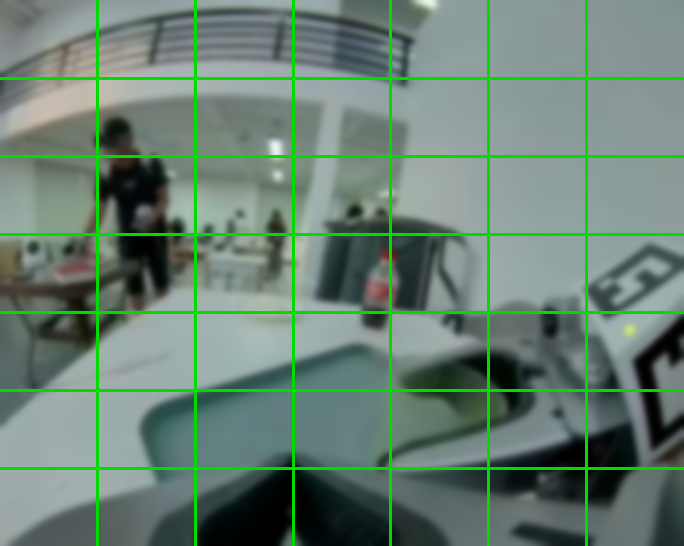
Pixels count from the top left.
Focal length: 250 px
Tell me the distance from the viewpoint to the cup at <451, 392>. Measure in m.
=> 0.172 meters or so.
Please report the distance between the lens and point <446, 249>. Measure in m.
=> Its depth is about 1.467 meters.
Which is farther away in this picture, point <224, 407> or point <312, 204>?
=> Point <312, 204>, it's more distant.
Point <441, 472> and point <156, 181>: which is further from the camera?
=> Probably point <156, 181>.
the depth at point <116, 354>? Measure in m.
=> Estimated at 0.234 meters.
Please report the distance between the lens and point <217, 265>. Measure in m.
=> Maybe 2.798 meters.
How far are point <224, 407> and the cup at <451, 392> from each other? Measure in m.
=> I'd say 0.207 meters.
